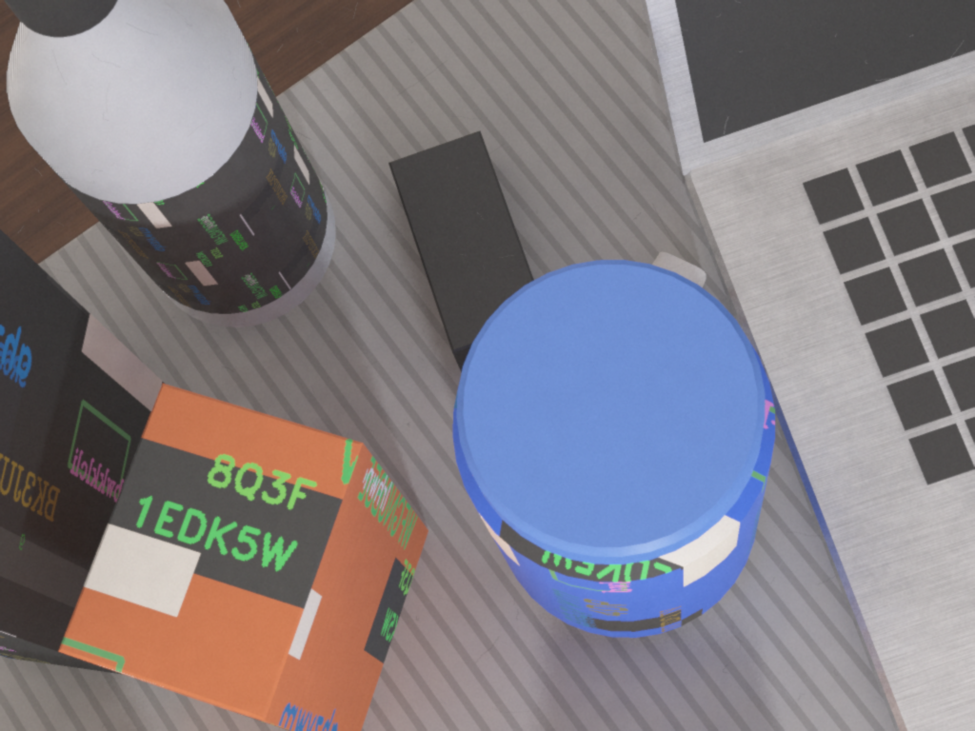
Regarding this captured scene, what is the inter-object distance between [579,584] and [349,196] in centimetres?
20.8

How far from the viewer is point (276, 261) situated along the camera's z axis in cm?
55.2

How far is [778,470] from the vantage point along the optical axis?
0.554 metres

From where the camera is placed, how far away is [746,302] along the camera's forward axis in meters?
0.559

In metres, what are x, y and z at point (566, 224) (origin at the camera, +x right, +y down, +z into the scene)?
(0.028, -0.050, 0.588)

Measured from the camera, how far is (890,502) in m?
0.535

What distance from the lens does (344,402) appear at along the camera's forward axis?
1.896 feet

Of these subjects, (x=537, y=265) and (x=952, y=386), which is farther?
(x=537, y=265)

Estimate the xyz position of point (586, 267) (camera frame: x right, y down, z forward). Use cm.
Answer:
(2.6, -2.6, 43.9)

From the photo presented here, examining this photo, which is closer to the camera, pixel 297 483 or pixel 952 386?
pixel 297 483

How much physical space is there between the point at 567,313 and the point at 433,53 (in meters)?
0.207

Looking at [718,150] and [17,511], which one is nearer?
[17,511]

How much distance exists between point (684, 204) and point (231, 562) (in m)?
0.226

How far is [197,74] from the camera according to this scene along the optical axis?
455 mm

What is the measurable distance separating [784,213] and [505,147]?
10.3 centimetres

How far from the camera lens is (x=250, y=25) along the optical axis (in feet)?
4.849

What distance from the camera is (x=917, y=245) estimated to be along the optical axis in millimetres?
557
